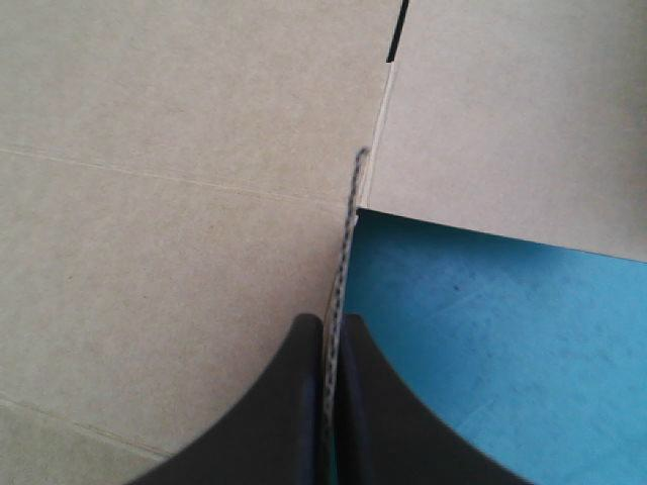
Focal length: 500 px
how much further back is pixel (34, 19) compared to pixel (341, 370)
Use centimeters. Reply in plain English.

Roughly 19 centimeters.

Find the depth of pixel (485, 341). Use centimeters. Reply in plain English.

The depth is 23 centimeters.

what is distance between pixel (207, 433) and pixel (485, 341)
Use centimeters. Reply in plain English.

Just about 18 centimeters.

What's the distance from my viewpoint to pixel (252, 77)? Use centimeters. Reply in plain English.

Approximately 26 centimeters.

